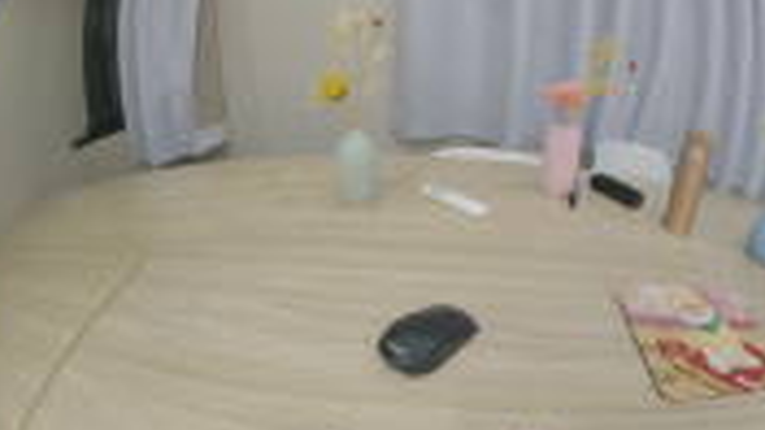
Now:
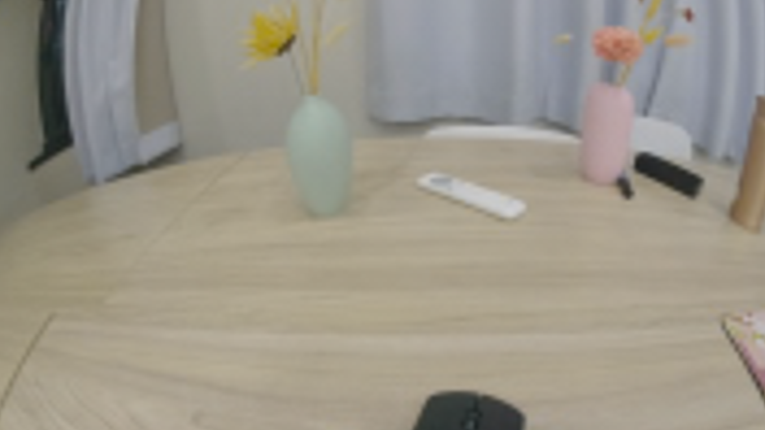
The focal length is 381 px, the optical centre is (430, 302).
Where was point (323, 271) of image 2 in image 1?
[356, 239]
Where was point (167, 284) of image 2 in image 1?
[249, 241]
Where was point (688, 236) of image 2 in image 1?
[611, 234]
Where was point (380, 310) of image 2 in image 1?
[388, 260]
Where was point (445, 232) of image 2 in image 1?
[433, 222]
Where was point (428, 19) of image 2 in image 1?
[444, 54]
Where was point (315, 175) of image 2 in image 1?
[353, 181]
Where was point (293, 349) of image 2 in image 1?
[338, 276]
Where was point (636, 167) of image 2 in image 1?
[592, 184]
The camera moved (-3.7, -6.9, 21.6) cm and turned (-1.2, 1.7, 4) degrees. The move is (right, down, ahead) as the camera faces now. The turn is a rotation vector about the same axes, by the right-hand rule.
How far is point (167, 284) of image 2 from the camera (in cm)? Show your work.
Match in image 1: (249, 241)
Lens distortion: too large to triangulate
Depth: about 32.3 cm
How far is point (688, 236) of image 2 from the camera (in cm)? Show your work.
Match in image 1: (611, 234)
Lens distortion: too large to triangulate
Depth: about 39.1 cm
